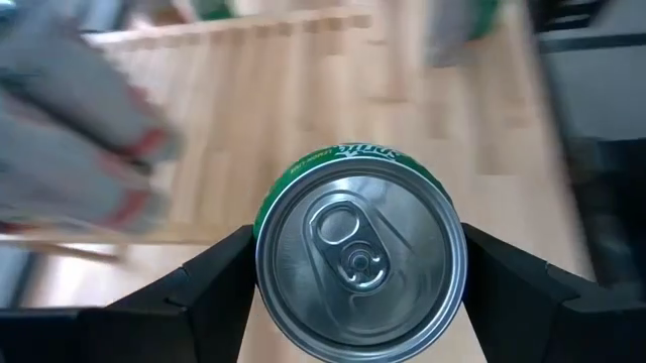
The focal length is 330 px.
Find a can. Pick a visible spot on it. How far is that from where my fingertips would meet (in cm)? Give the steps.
Where the fingertips would meet: at (355, 241), depth ≈ 11.0 cm
Can: at (361, 247), depth ≈ 9.5 cm
Ahead = object depth − fingertip depth = 9.5 − 11.0 = -1.5 cm
Right of the fingertips ≈ 0.0 cm
Down from the fingertips ≈ -0.1 cm
Distance = √(ahead² + right² + down²) = √((-1.5)² + 0.0² + (-0.1)²) = 1.5 cm
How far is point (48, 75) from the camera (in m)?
0.188
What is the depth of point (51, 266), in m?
0.470
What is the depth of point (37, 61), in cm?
18.0
